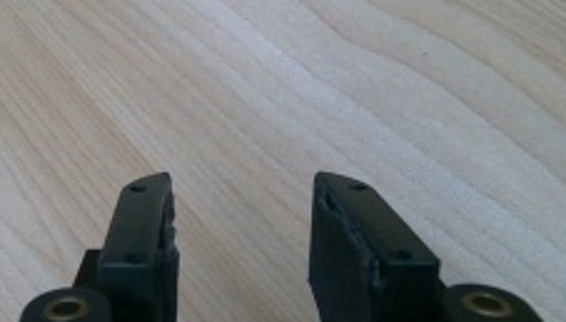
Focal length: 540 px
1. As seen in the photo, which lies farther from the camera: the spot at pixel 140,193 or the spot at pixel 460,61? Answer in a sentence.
Comparing the spot at pixel 140,193 with the spot at pixel 460,61, the object at greater depth is the spot at pixel 460,61.
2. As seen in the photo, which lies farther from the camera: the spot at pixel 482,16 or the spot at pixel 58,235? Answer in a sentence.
Comparing the spot at pixel 482,16 with the spot at pixel 58,235, the object at greater depth is the spot at pixel 482,16.
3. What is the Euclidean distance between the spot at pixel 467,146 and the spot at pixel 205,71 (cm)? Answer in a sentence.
The straight-line distance between the spot at pixel 467,146 and the spot at pixel 205,71 is 7.8 cm.
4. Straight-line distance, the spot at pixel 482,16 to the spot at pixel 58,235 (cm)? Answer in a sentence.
The direct distance between the spot at pixel 482,16 and the spot at pixel 58,235 works out to 14.1 cm.
